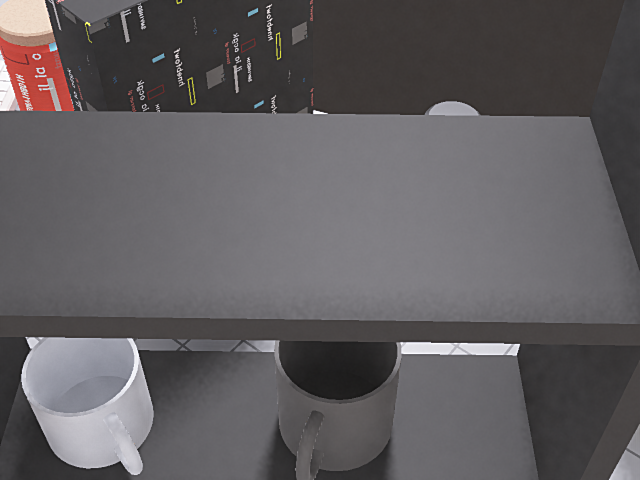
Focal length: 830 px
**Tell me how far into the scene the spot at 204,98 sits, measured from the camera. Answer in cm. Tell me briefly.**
62 cm, roughly.

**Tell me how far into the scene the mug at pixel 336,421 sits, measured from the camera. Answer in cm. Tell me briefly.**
58 cm, roughly.

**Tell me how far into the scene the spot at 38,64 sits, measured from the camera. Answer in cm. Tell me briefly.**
83 cm, roughly.

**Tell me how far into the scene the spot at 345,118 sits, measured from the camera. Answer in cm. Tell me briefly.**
51 cm, roughly.

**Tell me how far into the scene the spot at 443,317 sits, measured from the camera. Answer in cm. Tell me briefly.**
41 cm, roughly.

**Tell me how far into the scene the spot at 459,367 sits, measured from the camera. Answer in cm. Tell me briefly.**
70 cm, roughly.

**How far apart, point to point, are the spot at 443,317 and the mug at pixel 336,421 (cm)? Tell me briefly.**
My estimate is 20 cm.

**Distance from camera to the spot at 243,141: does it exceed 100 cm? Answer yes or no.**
No.

